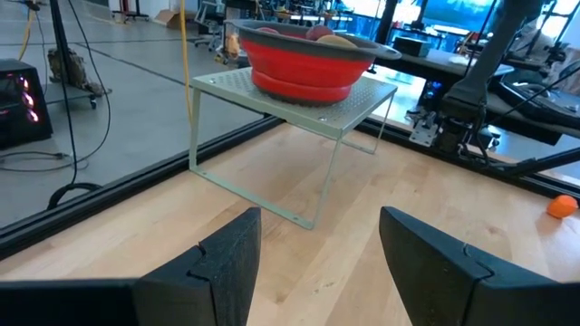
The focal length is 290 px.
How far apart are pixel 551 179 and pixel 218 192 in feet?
2.306

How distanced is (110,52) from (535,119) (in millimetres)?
4505

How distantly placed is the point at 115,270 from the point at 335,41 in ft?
1.191

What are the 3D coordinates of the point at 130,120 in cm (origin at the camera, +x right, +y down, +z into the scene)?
(-137.6, -38.7, 248.7)

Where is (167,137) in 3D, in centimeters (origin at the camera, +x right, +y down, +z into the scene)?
(-100.0, -23.3, 234.0)

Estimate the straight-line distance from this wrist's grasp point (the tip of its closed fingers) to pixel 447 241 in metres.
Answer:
0.045

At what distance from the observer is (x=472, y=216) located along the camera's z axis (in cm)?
49.3

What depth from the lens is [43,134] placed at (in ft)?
6.687

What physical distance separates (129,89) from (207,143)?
10.170ft

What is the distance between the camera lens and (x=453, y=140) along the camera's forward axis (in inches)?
26.42

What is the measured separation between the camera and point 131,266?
12.13 inches

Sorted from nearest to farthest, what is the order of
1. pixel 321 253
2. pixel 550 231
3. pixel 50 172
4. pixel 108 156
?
pixel 321 253
pixel 550 231
pixel 50 172
pixel 108 156

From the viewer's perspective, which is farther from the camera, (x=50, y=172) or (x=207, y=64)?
(x=207, y=64)

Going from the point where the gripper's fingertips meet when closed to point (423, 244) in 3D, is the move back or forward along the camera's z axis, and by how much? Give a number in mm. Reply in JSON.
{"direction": "back", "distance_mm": 33}

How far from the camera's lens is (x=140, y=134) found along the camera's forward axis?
2.313 meters

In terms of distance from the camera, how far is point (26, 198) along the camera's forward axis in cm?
155.0

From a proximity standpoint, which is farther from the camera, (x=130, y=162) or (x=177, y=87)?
(x=177, y=87)

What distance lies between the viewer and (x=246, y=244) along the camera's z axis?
0.271 feet

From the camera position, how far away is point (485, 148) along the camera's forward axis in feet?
2.316

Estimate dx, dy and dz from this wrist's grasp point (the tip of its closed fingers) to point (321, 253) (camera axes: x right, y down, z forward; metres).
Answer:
(0.026, 0.090, 0.260)

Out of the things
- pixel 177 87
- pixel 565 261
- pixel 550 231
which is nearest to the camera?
pixel 565 261

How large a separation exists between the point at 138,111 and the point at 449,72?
101.31 inches

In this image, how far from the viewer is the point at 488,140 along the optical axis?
2.429 feet

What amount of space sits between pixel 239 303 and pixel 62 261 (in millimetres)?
321

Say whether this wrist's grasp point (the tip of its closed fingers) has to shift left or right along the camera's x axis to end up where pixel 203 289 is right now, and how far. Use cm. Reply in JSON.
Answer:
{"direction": "left", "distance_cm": 2.7}

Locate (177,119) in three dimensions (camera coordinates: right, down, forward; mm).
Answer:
(-1044, -428, 2655)

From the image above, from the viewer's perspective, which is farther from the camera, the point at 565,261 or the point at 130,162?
the point at 130,162
